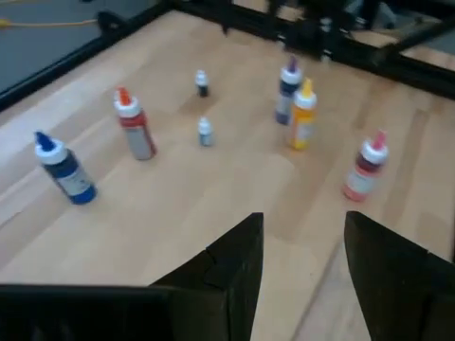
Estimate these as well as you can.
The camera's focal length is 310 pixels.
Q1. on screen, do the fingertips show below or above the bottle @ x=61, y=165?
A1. below

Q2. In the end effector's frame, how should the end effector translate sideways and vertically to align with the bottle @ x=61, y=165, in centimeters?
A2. left: 24.7, down: 5.4

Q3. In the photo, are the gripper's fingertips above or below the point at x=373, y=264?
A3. above

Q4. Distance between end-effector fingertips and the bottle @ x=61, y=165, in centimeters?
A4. 34.3

